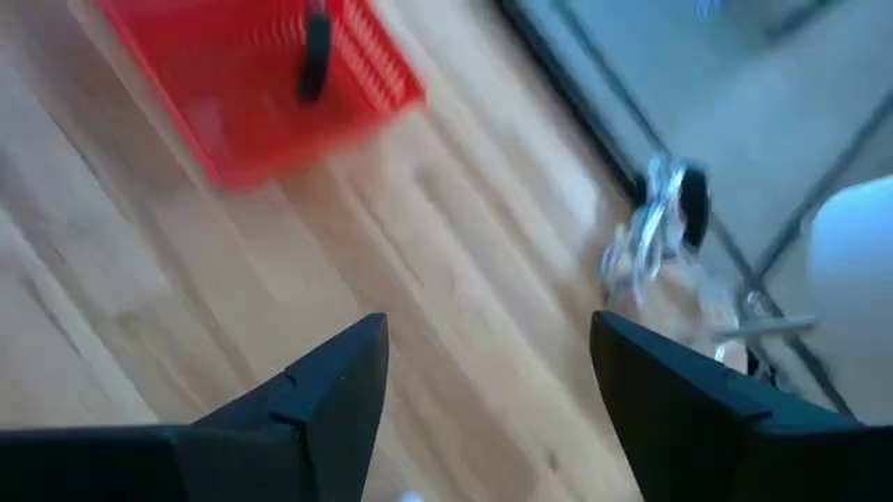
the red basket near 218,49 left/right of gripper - Left
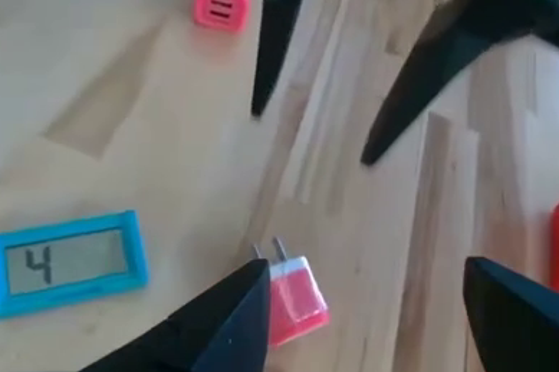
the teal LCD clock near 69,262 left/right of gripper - Left
